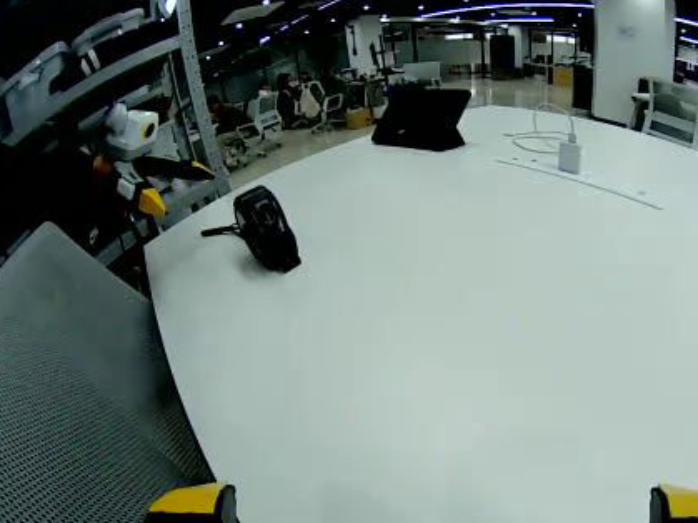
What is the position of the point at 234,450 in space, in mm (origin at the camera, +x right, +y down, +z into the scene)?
(-89, 127, 218)

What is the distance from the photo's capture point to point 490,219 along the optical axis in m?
0.400

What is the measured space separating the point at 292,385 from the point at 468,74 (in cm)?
691.3

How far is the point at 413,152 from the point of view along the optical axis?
70.6 centimetres

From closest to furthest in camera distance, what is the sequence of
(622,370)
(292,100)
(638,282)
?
(622,370) < (638,282) < (292,100)

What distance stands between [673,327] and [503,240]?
7.81 inches

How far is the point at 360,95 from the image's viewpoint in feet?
16.773

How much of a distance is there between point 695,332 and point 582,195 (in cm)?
28.3

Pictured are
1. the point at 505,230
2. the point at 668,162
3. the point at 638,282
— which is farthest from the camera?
the point at 668,162

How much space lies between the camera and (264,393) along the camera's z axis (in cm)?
25.6

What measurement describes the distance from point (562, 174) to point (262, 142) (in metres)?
4.811

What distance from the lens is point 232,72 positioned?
5.553m

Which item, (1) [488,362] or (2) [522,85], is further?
(2) [522,85]

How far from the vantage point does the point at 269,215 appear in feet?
1.264

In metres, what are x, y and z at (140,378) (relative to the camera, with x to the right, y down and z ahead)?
(-0.211, 0.099, 0.290)

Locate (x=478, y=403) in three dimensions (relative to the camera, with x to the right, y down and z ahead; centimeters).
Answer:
(8.1, 9.0, 20.1)

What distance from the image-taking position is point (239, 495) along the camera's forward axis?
18.6 cm

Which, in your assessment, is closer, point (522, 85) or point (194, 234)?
point (194, 234)

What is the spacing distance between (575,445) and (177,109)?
1858 mm

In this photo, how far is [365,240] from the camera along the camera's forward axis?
416 millimetres

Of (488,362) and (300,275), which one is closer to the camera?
(488,362)

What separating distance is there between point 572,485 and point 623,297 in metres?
0.188

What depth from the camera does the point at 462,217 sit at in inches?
16.33
